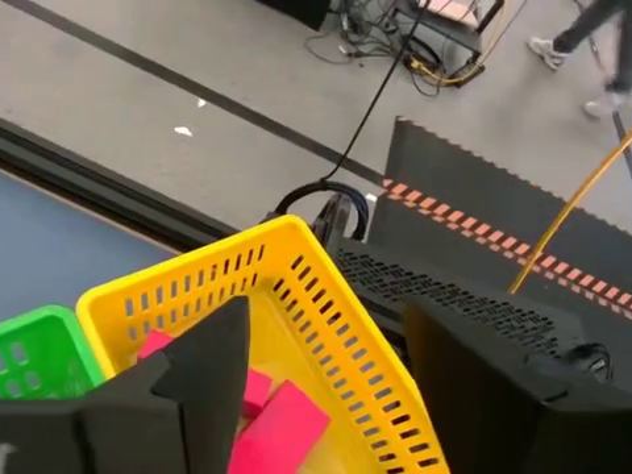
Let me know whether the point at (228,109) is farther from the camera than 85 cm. Yep
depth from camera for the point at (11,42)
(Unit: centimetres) 132.0 cm
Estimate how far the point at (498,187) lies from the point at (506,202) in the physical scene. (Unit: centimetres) 7.9 cm
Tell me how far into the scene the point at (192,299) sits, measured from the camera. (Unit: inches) 8.2 in
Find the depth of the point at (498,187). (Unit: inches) 77.2 in
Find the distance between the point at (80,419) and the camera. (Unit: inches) 1.3 in
